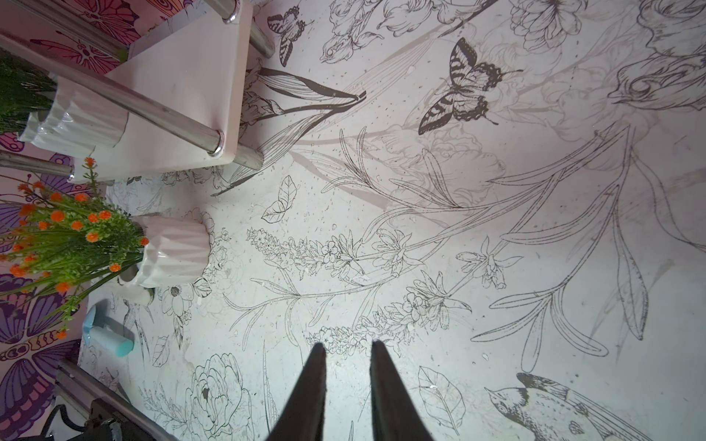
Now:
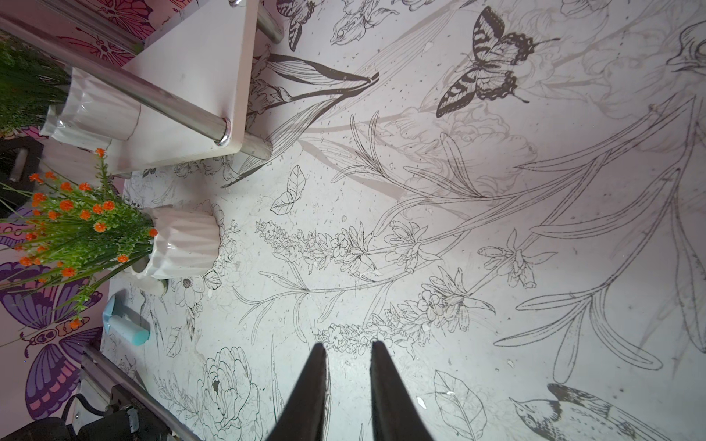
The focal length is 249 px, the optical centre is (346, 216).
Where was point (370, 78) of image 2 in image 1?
[357, 96]
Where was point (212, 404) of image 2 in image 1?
[202, 412]
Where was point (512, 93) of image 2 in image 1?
[484, 115]
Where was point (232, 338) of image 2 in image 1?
[223, 345]
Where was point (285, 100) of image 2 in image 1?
[276, 113]
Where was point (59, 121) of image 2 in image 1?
[40, 128]
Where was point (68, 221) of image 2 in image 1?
[58, 232]
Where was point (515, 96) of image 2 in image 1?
[486, 119]
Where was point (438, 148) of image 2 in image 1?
[420, 162]
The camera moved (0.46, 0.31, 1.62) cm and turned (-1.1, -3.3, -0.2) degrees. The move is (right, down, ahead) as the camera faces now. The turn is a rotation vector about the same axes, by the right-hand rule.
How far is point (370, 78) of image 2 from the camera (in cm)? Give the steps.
In image 1: (357, 96)
Lens distortion: small, but non-square pixels can throw off triangulation
Depth by eye ≈ 26.4 cm
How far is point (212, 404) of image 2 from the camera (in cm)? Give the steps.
In image 1: (202, 412)
Lens distortion: small, but non-square pixels can throw off triangulation
Depth by eye ≈ 33.8 cm
